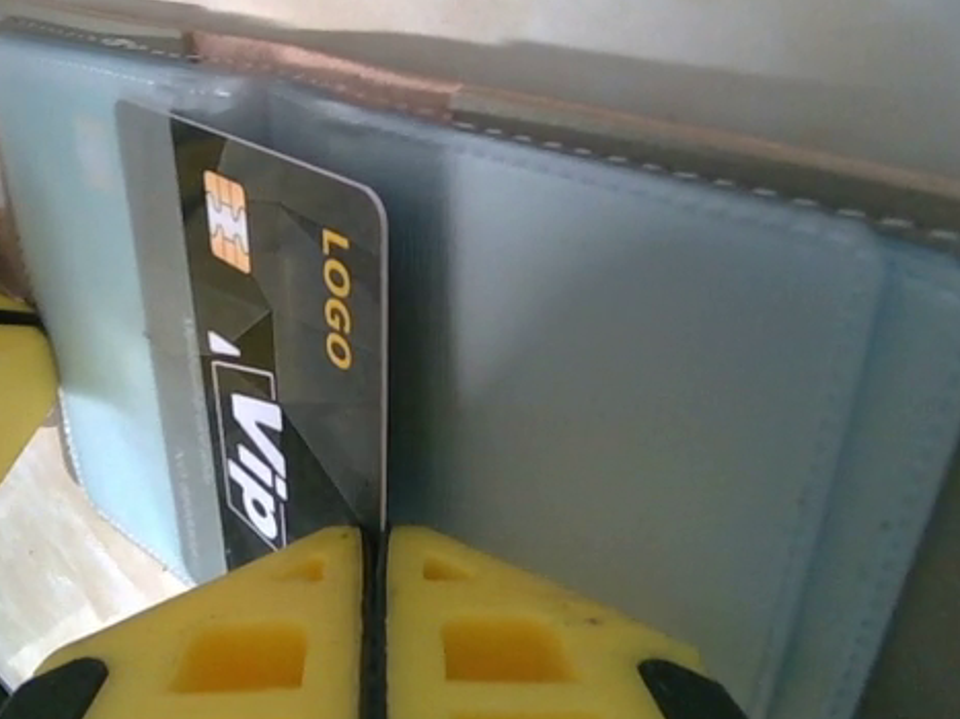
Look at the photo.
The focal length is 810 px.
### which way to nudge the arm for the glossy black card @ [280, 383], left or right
Left.

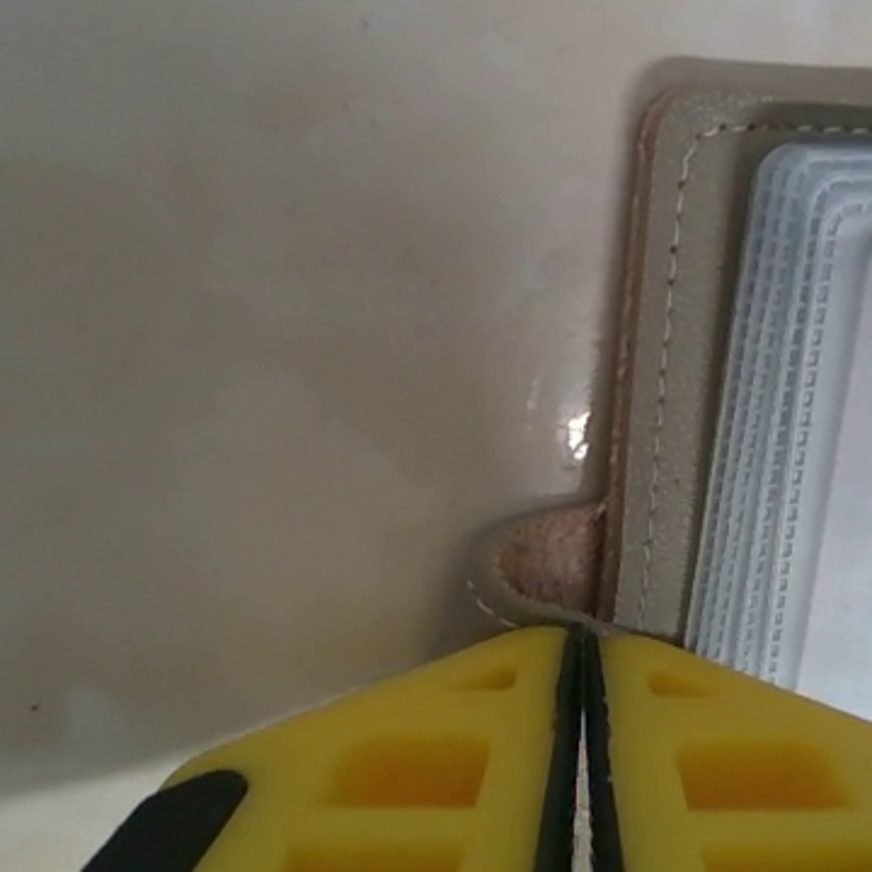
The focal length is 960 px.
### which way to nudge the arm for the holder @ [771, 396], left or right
Right.

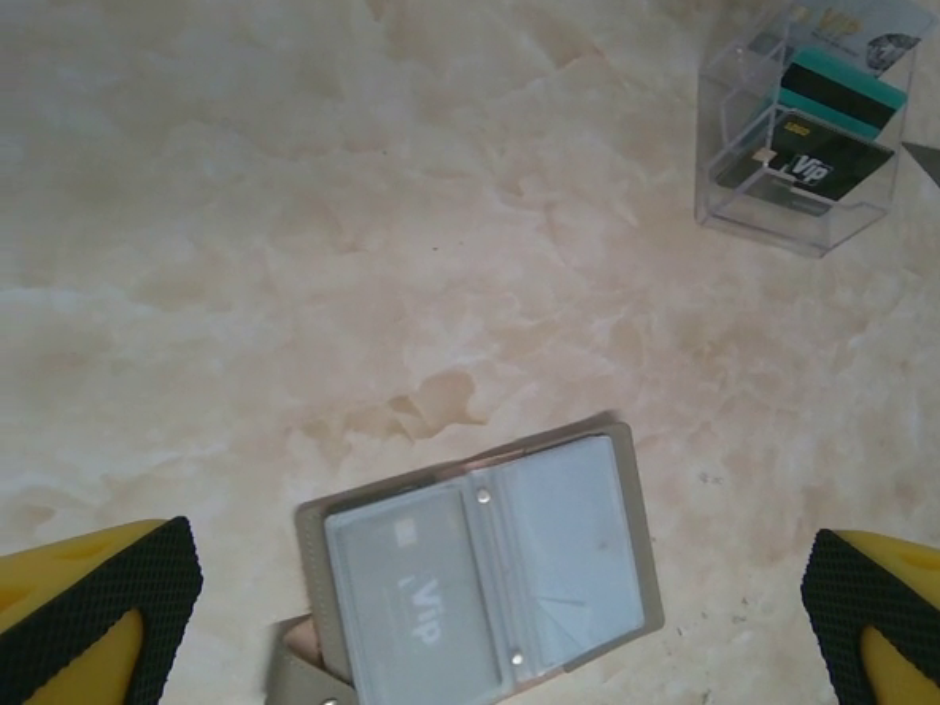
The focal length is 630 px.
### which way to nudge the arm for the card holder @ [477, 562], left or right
Left.

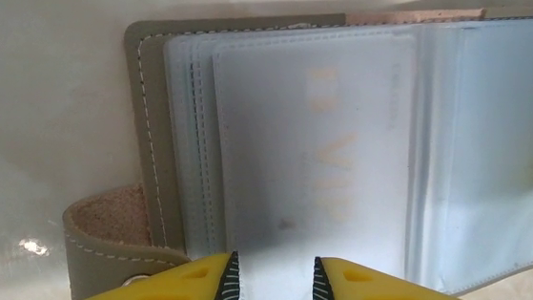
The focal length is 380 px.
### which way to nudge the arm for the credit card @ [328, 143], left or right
Right.

